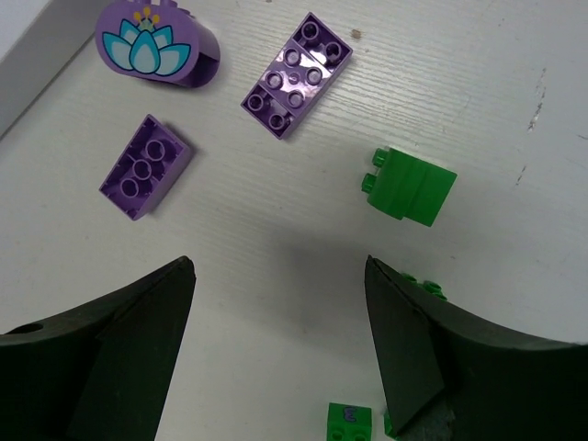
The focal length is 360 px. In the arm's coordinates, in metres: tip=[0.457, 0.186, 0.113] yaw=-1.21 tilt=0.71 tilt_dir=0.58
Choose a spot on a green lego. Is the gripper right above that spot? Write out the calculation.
Green lego: pixel (411, 187)
Spot straight below the gripper: (311, 222)
Error right in the picture ≈ 0.057 m
Error up in the picture ≈ 0.029 m
Picture right, in the arm's axes = (cos(yaw), sin(yaw)) = (cos(-1.21), sin(-1.21)) = (0.353, -0.936)
Picture up, in the arm's axes = (-sin(yaw), cos(yaw)) = (0.936, 0.353)
Move = error right · picture right + error up · picture up = 0.057 · (0.353, -0.936) + 0.029 · (0.936, 0.353) = (0.047, -0.043) m
Goal = tip + move = (0.457, 0.186) + (0.047, -0.043) = (0.504, 0.143) m
Length of the move = √(0.047² + (-0.043)²) = 0.064 m
Lined up (within 0.02 m)? 0.064 ≥ 0.02, so no
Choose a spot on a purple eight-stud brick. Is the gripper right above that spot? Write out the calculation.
Purple eight-stud brick: pixel (315, 55)
Spot straight below the gripper: (311, 222)
Error right in the picture ≈ 0.004 m
Error up in the picture ≈ 0.099 m
Picture right, in the arm's axes = (cos(yaw), sin(yaw)) = (cos(-1.21), sin(-1.21)) = (0.353, -0.936)
Picture up, in the arm's axes = (-sin(yaw), cos(yaw)) = (0.936, 0.353)
Move = error right · picture right + error up · picture up = 0.004 · (0.353, -0.936) + 0.099 · (0.936, 0.353) = (0.094, 0.031) m
Goal = tip + move = (0.457, 0.186) + (0.094, 0.031) = (0.551, 0.217) m
Length of the move = √(0.094² + 0.031²) = 0.099 m
Lined up (within 0.02 m)? 0.099 ≥ 0.02, so no
